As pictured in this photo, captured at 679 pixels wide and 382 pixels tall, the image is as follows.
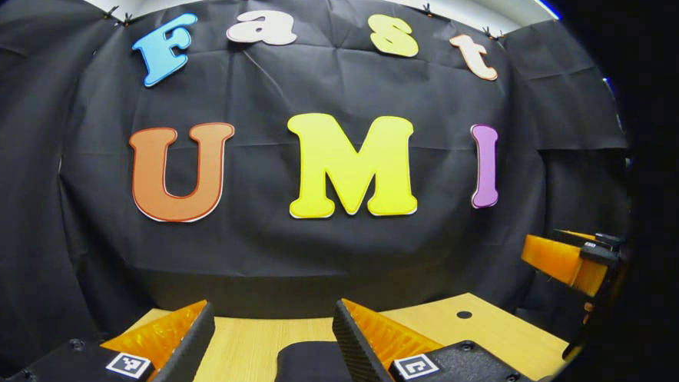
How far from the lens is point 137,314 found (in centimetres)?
49.3

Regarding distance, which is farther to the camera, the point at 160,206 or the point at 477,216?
the point at 477,216

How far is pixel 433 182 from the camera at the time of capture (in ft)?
2.19

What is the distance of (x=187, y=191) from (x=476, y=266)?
94.7 centimetres

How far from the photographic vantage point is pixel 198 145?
0.57 meters

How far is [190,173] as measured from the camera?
56.1 centimetres

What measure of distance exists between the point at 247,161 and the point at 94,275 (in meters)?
0.68

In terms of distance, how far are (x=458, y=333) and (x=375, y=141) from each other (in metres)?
0.62

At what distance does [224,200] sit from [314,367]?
498 millimetres

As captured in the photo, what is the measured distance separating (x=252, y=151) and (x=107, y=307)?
77.8cm

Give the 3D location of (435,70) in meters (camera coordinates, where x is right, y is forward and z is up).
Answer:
(0.364, 0.727, 0.475)

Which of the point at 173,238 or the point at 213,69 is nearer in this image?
the point at 173,238

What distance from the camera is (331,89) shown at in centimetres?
64.5

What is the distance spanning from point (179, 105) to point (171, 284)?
1.946 feet

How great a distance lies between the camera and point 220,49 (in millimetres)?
599

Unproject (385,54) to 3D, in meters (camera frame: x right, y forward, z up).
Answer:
(0.182, 0.696, 0.511)

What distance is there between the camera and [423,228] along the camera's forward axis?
2.146 feet

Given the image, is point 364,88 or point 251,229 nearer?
point 251,229

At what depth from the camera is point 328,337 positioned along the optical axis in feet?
1.72

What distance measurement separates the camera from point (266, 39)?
62.8 centimetres

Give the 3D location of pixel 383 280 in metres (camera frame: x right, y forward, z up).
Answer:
(0.136, 0.648, -0.279)
